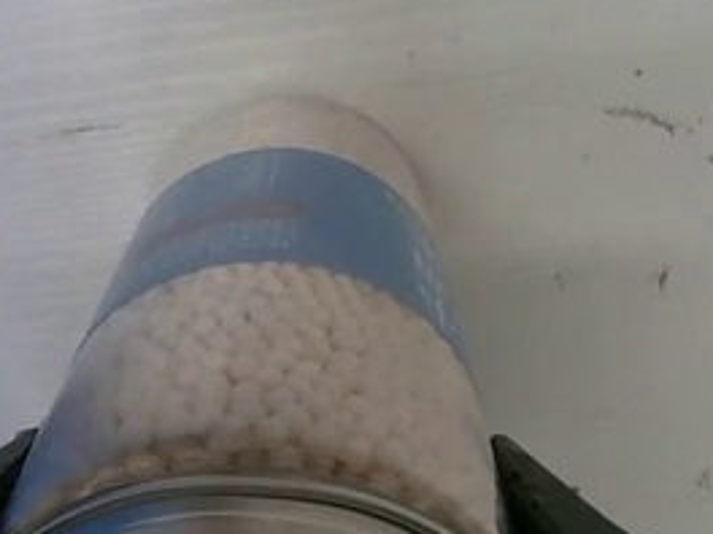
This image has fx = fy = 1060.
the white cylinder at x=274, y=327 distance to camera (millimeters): 116
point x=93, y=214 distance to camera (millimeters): 225
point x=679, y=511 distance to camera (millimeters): 259
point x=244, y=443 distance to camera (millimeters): 97
